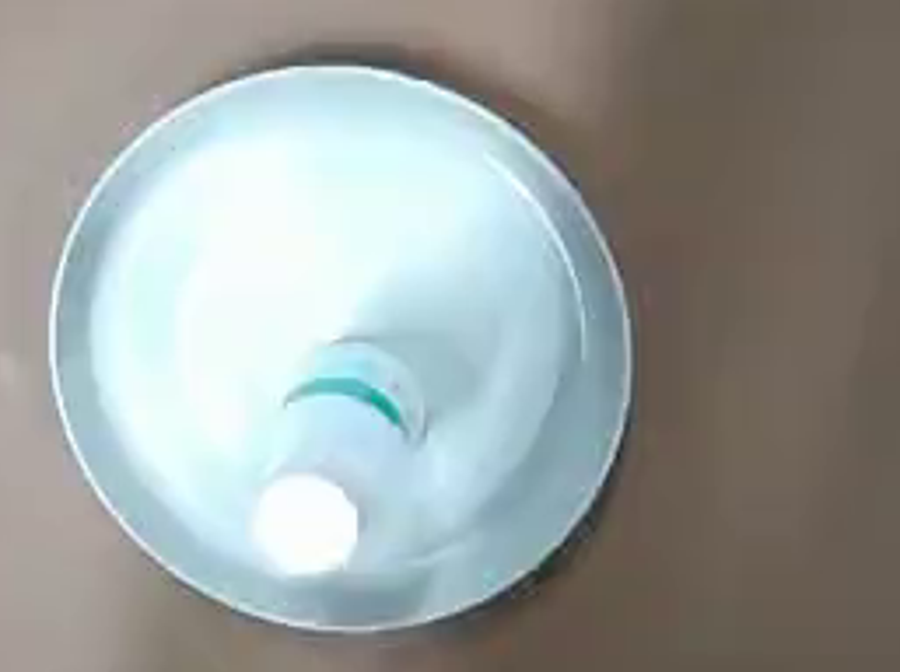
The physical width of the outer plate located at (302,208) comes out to 0.18 metres.
